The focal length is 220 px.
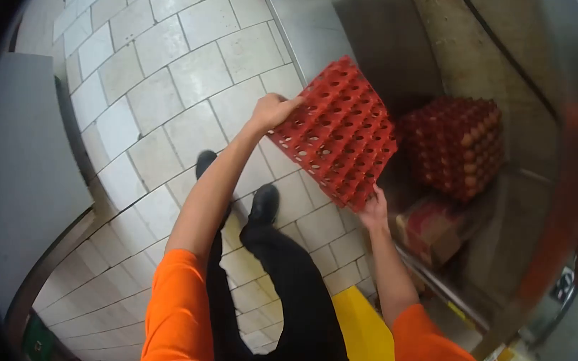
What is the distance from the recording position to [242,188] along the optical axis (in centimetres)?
86.3

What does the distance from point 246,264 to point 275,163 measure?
50.5 centimetres

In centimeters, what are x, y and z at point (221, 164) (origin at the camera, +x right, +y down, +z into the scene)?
(-9.3, -2.2, 29.2)

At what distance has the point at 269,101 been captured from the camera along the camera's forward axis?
1.289ft

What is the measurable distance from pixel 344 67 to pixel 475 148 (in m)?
0.450

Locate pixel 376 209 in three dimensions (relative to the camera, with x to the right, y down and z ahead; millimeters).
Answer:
(221, 73, 521)

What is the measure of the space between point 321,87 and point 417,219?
0.706m

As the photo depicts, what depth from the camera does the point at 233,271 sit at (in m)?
0.981

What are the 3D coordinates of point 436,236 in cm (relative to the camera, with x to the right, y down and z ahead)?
(64.0, 24.5, 78.0)

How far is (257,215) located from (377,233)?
1.677 feet

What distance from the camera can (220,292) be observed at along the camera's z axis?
0.445 metres

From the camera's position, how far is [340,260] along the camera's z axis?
1.104 meters

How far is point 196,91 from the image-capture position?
2.338ft

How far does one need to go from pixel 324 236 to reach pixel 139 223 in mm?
867

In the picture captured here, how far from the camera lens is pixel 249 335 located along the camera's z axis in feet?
3.692

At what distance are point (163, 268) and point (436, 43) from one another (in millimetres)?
1178

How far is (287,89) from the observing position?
78.9cm

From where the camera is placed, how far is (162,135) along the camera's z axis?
0.736 meters
